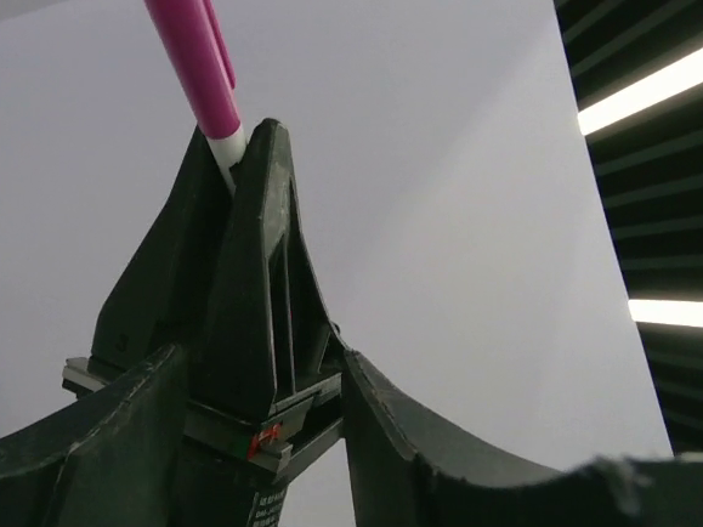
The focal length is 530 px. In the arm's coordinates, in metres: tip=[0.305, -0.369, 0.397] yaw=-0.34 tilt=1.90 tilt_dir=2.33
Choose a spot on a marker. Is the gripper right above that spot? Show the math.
Marker: pixel (216, 118)
Going straight down, the gripper lands at: (228, 370)
Offset right in the image ≈ -0.057 m
Offset up in the image ≈ -0.032 m, ignoring height (the point only appears above the landing spot because of the viewpoint)
Image right, in the arm's axes = (cos(yaw), sin(yaw)) = (cos(-0.34), sin(-0.34)) = (0.943, -0.333)
Image up, in the arm's axes = (-sin(yaw), cos(yaw)) = (0.333, 0.943)
Move = offset right * image right + offset up * image up = -0.057 * (0.943, -0.333) + (-0.032) * (0.333, 0.943) = (-0.064, -0.011) m
Target = tip + move = (0.305, -0.369) + (-0.064, -0.011) = (0.241, -0.380) m
Distance to move = sqrt((-0.064)^2 + (-0.011)^2) = 0.065 m
Lined up (within 0.02 m)? 0.065 >= 0.02, so no
